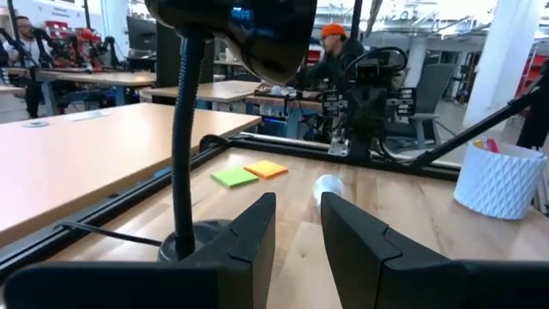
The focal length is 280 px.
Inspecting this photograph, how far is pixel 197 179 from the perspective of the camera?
58.2 cm

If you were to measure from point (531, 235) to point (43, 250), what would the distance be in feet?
2.373

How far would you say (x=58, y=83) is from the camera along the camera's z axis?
9.417 feet

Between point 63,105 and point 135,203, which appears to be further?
point 63,105

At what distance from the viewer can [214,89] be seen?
2483 millimetres

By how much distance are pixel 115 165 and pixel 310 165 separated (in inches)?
18.89

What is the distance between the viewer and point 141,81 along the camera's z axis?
237.4 centimetres

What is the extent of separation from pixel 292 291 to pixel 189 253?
12.6cm

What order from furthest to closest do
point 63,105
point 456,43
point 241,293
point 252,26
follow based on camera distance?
point 456,43, point 63,105, point 252,26, point 241,293

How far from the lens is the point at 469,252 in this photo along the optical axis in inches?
15.94

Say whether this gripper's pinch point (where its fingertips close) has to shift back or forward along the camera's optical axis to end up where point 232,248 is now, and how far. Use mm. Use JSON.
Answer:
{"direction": "back", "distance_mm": 46}

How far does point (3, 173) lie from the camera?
57.5cm

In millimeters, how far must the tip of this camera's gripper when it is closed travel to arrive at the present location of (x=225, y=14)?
226

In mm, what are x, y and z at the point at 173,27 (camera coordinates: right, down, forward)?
(-101, -128, 271)

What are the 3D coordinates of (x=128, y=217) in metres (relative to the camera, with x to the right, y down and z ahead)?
(-0.232, 0.095, 0.432)

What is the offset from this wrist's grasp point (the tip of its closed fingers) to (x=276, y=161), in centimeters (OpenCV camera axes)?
(-1.0, -0.6, 61.2)

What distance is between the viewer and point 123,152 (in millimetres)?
760

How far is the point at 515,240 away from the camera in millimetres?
442

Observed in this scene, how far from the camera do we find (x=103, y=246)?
362mm

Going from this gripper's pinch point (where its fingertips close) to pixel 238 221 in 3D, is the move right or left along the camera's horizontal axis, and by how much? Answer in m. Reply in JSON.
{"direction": "left", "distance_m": 0.021}

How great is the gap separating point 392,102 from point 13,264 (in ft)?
2.068

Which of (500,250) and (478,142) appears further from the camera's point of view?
(478,142)

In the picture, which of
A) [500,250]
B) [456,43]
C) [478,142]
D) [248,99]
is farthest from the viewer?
[456,43]

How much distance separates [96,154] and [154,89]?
1.742m

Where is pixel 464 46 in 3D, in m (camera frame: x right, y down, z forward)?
(3.101, -1.815, 4.531)

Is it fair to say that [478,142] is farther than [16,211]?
Yes

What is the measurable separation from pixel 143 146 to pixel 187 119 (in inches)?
23.88
